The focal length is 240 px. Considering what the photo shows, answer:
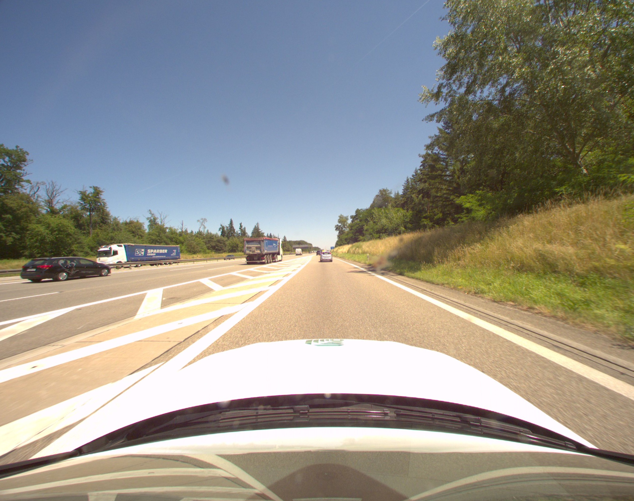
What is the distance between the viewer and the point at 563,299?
5.29 m

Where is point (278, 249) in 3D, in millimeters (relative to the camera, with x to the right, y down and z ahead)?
(-6728, 63, 37275)

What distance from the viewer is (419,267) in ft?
47.1

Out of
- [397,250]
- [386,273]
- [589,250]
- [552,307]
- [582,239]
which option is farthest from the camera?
[397,250]

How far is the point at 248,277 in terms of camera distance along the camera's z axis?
49.1 ft

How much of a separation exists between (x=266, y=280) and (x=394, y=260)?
11.4 metres

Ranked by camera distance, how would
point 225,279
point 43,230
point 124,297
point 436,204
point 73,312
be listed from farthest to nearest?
point 43,230, point 436,204, point 225,279, point 124,297, point 73,312

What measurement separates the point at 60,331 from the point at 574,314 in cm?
1035

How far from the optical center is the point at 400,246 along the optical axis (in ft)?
72.9

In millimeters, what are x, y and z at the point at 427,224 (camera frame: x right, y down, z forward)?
(20174, -4708, 45261)

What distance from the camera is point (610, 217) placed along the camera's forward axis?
7144 mm

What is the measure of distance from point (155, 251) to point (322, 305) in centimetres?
5041

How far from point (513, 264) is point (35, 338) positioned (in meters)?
11.8

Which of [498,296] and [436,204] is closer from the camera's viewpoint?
[498,296]

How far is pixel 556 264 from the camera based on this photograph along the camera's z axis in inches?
270

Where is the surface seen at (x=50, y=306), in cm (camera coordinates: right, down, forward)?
(-837, 176, 732)

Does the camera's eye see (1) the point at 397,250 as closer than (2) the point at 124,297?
No

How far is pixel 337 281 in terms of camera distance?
12.0 m

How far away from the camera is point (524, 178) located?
14.8 m

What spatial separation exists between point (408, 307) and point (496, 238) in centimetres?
764

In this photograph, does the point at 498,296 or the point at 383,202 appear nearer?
the point at 498,296

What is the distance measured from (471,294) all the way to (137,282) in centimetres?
1604

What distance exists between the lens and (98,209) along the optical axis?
250 feet
